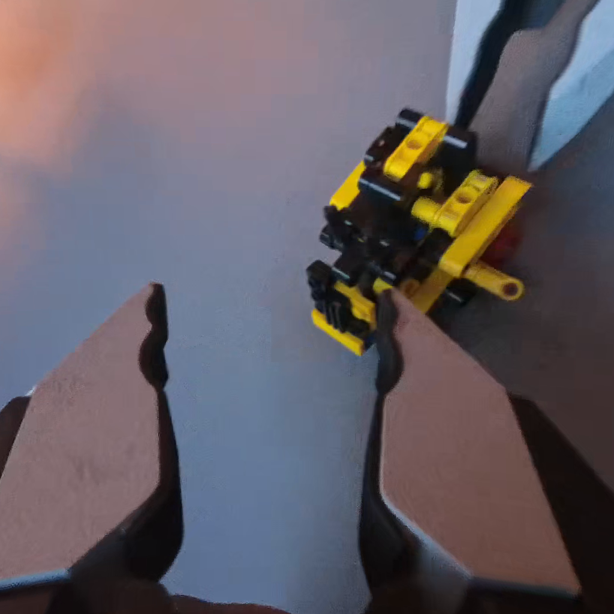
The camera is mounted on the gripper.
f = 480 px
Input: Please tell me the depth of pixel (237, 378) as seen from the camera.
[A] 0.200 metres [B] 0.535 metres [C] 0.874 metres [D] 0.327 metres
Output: A
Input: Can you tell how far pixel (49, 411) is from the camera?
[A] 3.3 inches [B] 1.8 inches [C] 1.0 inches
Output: A
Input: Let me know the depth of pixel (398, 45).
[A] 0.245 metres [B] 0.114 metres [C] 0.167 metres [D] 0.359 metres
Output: A
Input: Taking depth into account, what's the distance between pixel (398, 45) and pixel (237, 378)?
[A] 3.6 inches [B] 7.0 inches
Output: B
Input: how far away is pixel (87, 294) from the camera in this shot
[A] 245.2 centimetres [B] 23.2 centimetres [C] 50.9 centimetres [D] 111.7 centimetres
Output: B
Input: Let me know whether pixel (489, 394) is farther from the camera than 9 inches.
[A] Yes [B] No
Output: B
